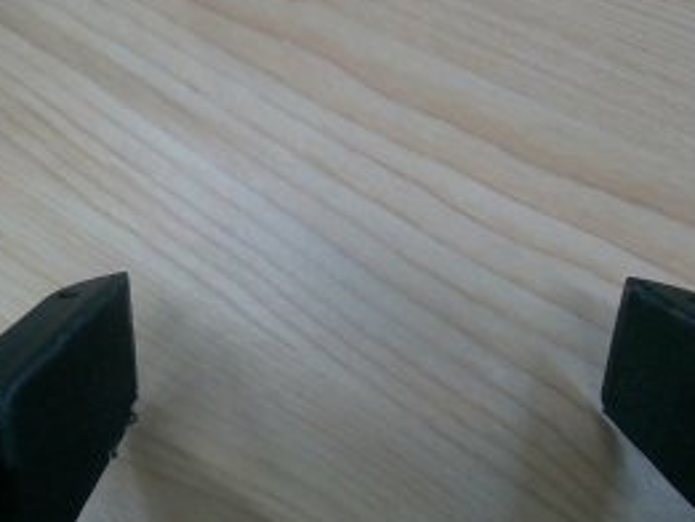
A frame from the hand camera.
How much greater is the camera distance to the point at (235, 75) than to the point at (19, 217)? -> That's about 2.5 centimetres.
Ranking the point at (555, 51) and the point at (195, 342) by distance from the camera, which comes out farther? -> My answer is the point at (555, 51).
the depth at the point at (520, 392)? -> 10.6 centimetres.
